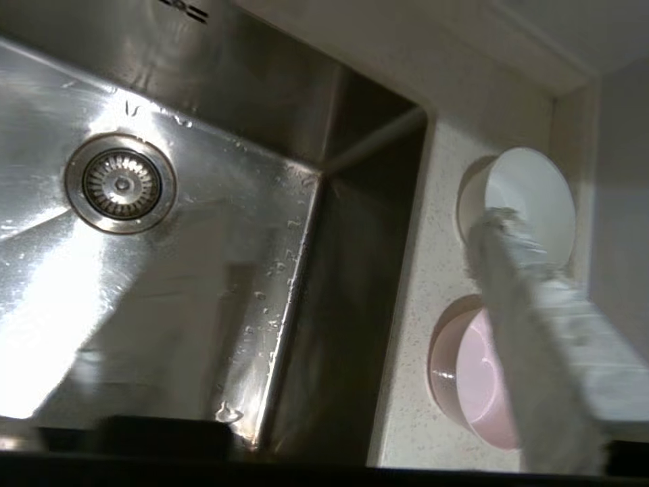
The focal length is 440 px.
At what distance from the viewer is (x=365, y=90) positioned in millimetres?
429

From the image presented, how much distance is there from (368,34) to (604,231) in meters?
0.317

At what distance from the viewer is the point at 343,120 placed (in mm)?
487

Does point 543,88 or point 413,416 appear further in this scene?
point 543,88

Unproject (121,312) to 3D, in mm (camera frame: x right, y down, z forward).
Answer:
(-225, 77, 471)

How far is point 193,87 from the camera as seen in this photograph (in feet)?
1.589

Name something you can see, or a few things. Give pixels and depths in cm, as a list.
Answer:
- sink [11,270]: 43.6 cm
- pink bowl [470,371]: 39.7 cm
- counter [418,325]: 38.5 cm
- white bowl [535,189]: 43.8 cm

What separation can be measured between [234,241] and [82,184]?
7.22 inches

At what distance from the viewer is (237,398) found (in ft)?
1.672

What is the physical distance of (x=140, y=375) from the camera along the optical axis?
45.7 centimetres

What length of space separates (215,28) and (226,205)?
8.51 inches

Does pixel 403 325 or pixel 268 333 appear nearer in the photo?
pixel 403 325

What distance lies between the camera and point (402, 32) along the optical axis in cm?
43.0

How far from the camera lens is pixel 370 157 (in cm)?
50.9

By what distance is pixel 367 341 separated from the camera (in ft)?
1.354

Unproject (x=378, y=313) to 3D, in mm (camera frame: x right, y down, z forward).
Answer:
(51, 66, 411)

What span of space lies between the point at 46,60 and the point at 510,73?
0.523 metres
